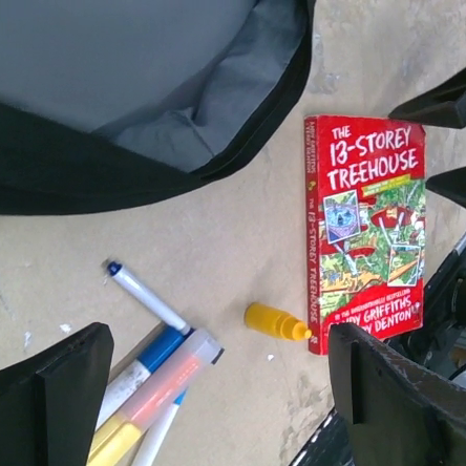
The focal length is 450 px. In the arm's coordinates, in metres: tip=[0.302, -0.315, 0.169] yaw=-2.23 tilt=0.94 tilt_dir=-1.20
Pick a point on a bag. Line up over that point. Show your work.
Bag: at (58, 107)
Spot straight below the gripper: (89, 282)
Gap right in the image ≈ -0.022 m
Gap up in the image ≈ 0.097 m
Image right, in the arm's axes = (cos(yaw), sin(yaw)) = (cos(-2.23), sin(-2.23)) = (-0.612, -0.790)
Image up, in the arm's axes = (-sin(yaw), cos(yaw)) = (0.790, -0.612)
Move = gap right · image right + gap up · image up = -0.022 · (-0.612, -0.790) + 0.097 · (0.790, -0.612) = (0.090, -0.042) m
Target = tip + move = (0.302, -0.315) + (0.090, -0.042) = (0.392, -0.357) m
Distance to move = √(0.090² + (-0.042)²) = 0.099 m
Lined up to begin with (within 0.02 m)? 0.099 ≥ 0.02, so no
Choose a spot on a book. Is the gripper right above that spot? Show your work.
Book: at (364, 151)
Spot straight below the gripper: (89, 282)
Gap right in the image ≈ 0.223 m
Gap up in the image ≈ 0.099 m
Image right, in the arm's axes = (cos(yaw), sin(yaw)) = (cos(-2.23), sin(-2.23)) = (-0.612, -0.790)
Image up, in the arm's axes = (-sin(yaw), cos(yaw)) = (0.790, -0.612)
Move = gap right · image right + gap up · image up = 0.223 · (-0.612, -0.790) + 0.099 · (0.790, -0.612) = (-0.058, -0.237) m
Target = tip + move = (0.302, -0.315) + (-0.058, -0.237) = (0.244, -0.552) m
Distance to move = √((-0.058)² + (-0.237)²) = 0.244 m
Lined up (within 0.02 m)? 0.244 ≥ 0.02, so no
